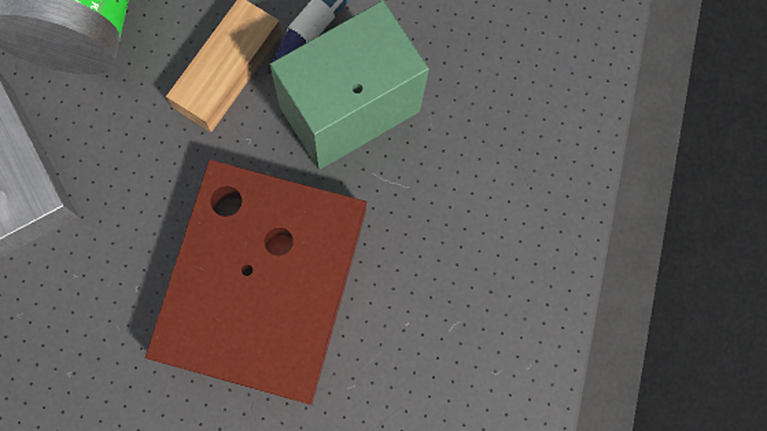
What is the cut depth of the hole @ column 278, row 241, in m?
0.018 m

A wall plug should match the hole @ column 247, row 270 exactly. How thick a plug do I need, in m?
0.006 m

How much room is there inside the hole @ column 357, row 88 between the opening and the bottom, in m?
0.006 m

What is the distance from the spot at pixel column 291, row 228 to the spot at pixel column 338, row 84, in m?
0.079 m

